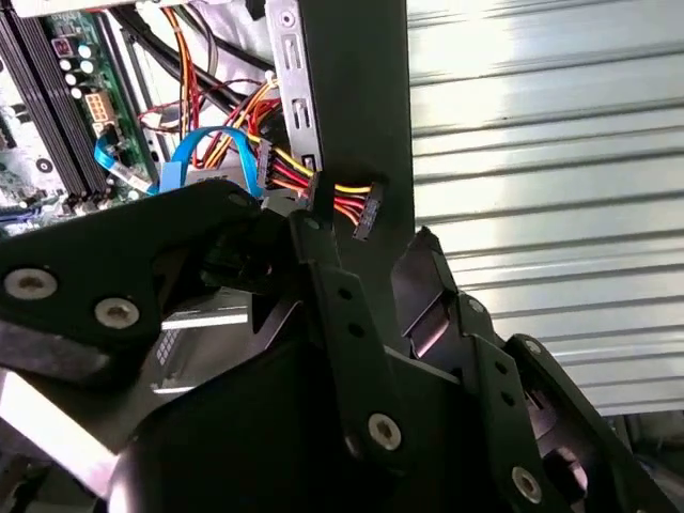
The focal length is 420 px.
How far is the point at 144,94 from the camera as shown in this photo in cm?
31.0

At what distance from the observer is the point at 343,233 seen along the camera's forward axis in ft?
0.608

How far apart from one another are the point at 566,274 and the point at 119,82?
0.417 metres

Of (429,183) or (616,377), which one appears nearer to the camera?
(429,183)

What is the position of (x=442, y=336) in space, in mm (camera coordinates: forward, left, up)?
(116, -28, -22)

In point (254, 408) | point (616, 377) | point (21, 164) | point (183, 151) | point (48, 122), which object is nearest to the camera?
point (254, 408)

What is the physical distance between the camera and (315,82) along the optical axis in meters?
0.153

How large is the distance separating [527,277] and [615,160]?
12.6 centimetres

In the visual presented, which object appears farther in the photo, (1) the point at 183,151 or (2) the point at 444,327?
(1) the point at 183,151

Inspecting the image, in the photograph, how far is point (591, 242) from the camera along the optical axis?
1.273 ft

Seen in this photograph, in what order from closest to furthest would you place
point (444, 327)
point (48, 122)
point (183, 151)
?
point (444, 327)
point (183, 151)
point (48, 122)

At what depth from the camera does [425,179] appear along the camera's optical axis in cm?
35.7

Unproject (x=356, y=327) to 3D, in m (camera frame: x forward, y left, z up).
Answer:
(0.085, -0.003, -0.015)

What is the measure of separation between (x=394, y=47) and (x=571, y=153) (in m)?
0.262

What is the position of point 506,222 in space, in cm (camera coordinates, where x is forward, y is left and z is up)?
(37.9, -14.9, 2.9)

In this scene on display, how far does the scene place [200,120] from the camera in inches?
12.12

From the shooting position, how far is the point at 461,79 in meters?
0.314

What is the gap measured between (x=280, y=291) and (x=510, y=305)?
14.68 inches

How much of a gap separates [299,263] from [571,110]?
0.314 metres

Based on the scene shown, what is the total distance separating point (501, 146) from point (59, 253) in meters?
0.337

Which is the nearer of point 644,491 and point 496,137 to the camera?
point 644,491

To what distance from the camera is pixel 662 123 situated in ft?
1.084

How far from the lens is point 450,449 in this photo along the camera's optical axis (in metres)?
0.076
